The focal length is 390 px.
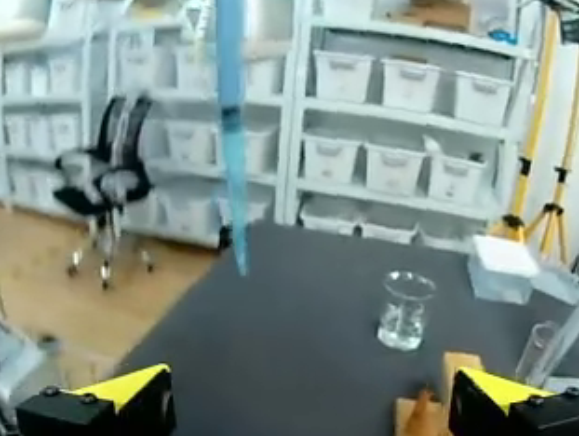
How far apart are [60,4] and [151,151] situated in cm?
129.1

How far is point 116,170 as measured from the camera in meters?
1.747

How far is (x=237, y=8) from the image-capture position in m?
0.126

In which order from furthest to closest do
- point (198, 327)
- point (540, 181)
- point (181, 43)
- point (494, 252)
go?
point (181, 43)
point (540, 181)
point (494, 252)
point (198, 327)

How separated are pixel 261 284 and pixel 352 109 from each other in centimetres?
142.1

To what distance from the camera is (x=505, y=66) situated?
1.928 meters

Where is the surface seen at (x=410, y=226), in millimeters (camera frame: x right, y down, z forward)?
(687, 44, 2166)

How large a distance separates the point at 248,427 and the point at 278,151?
6.150 feet

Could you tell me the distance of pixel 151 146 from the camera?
2.265 meters

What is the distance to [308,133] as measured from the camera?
2032 millimetres

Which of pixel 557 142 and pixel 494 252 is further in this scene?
pixel 557 142

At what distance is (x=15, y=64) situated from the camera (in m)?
2.420

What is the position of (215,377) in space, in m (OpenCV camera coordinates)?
(-0.085, 0.176, 0.407)

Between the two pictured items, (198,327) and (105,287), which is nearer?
(198,327)

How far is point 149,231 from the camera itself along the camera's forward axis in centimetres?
241.4

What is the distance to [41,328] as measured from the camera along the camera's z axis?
60.22 inches

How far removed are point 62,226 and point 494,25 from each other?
3.229m

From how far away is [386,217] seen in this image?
7.296 ft

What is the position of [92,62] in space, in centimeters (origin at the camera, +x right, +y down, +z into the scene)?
(-130.6, -102.5, 221.2)

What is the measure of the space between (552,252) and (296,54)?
6.389 ft

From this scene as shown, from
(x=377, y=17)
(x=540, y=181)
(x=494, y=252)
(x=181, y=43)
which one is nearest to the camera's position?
(x=494, y=252)

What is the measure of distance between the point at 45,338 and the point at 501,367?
5.771 feet

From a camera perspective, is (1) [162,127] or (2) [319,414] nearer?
(2) [319,414]
